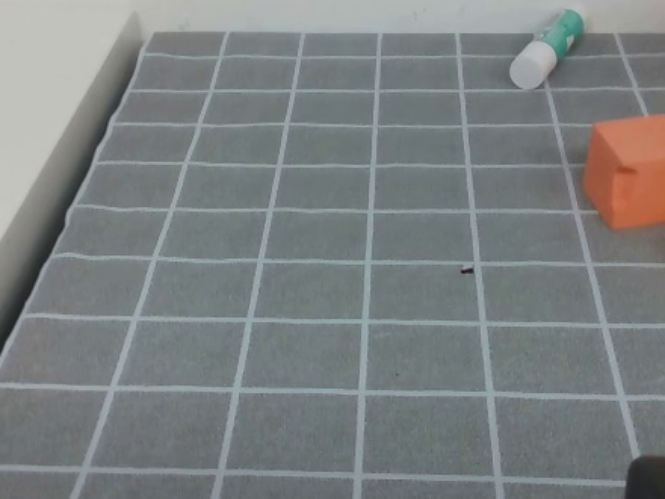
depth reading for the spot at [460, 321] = 405 millimetres
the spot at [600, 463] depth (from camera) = 340 millimetres
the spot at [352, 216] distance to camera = 469 millimetres
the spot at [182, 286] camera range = 429 millimetres
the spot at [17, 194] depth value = 470 millimetres
